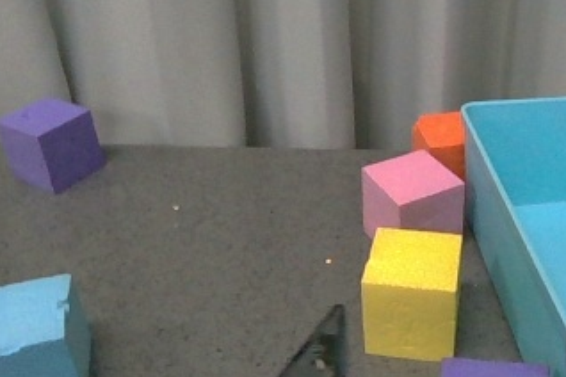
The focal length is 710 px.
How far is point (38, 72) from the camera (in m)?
0.669
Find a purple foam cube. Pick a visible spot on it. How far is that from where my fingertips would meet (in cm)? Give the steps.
Where the fingertips would meet: pixel (441, 324), depth: about 10.0 cm
Purple foam cube: pixel (50, 143), depth: about 61.9 cm
Forward = object depth - fingertip depth = 61.9 - 10.0 = 51.9 cm
Right of the fingertips: about -30.1 cm
Down from the fingertips: about -4.2 cm
Total distance = sqrt(forward^2 + right^2 + down^2) = sqrt(51.9^2 + (-30.1)^2 + (-4.2)^2) = 60.1 cm
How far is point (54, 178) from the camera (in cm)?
63.2
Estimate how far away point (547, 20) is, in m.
0.677
